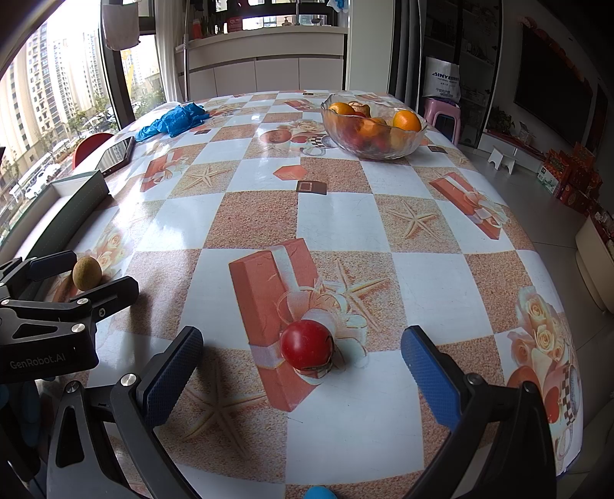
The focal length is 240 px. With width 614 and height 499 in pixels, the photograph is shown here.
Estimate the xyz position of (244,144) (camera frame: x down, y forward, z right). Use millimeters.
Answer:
(-149, 266, -72)

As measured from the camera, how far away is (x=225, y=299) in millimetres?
129

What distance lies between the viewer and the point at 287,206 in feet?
0.59

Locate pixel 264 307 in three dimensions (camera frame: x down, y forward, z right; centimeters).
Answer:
(2.4, 12.6, -2.0)

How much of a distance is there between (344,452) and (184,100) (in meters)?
1.90

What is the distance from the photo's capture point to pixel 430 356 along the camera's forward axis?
0.08 m

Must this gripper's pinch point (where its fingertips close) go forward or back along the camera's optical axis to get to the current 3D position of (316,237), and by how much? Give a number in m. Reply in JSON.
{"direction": "forward", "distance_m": 0.030}

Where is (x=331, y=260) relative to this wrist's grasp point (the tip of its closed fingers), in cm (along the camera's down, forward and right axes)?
(-3.8, 1.8, 1.8)

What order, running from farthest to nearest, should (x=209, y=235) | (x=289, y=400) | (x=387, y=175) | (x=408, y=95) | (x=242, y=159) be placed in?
1. (x=408, y=95)
2. (x=242, y=159)
3. (x=387, y=175)
4. (x=209, y=235)
5. (x=289, y=400)

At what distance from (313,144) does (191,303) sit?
226 millimetres

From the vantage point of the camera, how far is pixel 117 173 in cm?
25.6

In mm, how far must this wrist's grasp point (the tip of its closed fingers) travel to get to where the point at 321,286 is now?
25

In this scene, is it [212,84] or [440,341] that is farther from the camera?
[212,84]

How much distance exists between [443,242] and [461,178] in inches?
4.85

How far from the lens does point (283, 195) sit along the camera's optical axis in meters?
0.19

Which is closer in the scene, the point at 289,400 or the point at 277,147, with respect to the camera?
the point at 289,400

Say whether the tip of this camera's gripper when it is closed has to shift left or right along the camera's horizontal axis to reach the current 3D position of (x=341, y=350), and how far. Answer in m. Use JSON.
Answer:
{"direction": "right", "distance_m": 0.019}

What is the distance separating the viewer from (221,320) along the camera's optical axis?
0.12 metres

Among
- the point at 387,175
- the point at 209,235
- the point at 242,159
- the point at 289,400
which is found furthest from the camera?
the point at 242,159

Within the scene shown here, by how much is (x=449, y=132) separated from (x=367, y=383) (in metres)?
1.88

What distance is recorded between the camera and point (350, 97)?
454mm

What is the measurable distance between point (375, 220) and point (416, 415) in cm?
13.5

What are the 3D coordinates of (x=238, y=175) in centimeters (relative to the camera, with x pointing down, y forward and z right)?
(-8.4, 21.3, -6.1)

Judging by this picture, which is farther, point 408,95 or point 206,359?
point 408,95

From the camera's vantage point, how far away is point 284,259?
0.483 ft

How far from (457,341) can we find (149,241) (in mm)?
226

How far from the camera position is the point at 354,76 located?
109.6 centimetres
